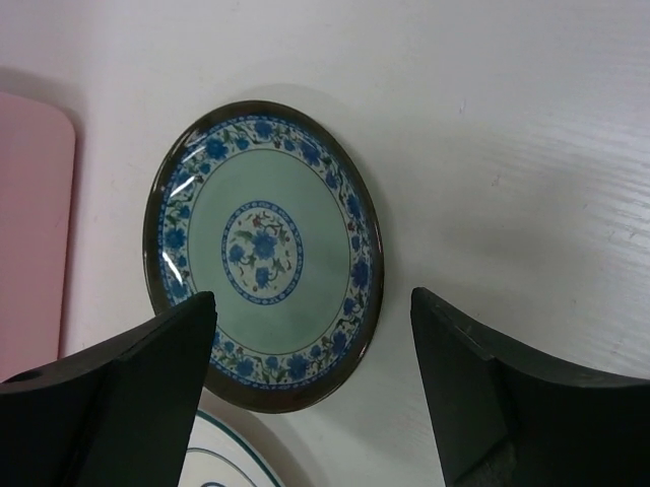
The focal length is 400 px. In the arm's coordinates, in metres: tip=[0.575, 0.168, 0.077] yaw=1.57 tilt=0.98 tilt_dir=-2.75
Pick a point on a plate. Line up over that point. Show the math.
Plate: pixel (260, 218)
Spot straight below the gripper: (350, 289)
Gap right in the image ≈ -0.052 m
Gap up in the image ≈ 0.033 m
Image right, in the arm's axes = (cos(yaw), sin(yaw)) = (cos(1.57), sin(1.57)) = (0.001, 1.000)
Image up, in the arm's axes = (-sin(yaw), cos(yaw)) = (-1.000, 0.001)
Move = gap right · image right + gap up · image up = -0.052 · (0.001, 1.000) + 0.033 · (-1.000, 0.001) = (-0.033, -0.052) m
New position = tip + move = (0.575, 0.168) + (-0.033, -0.052) = (0.542, 0.116) m
Length of the move = √((-0.033)² + (-0.052)²) = 0.062 m
Lined up before moving (within 0.02 m)? 0.062 ≥ 0.02, so no
